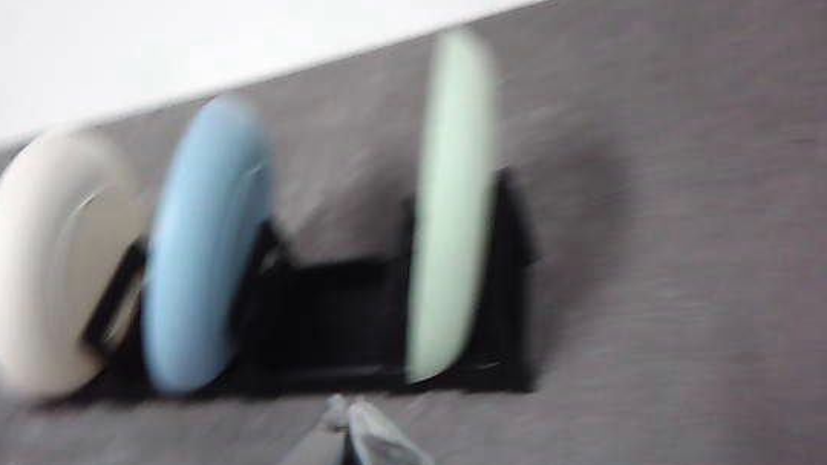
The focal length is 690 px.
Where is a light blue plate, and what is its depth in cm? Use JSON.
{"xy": [212, 207], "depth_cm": 37.3}
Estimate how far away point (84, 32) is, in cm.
84.5
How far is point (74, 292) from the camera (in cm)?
47.0
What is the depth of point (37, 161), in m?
0.427
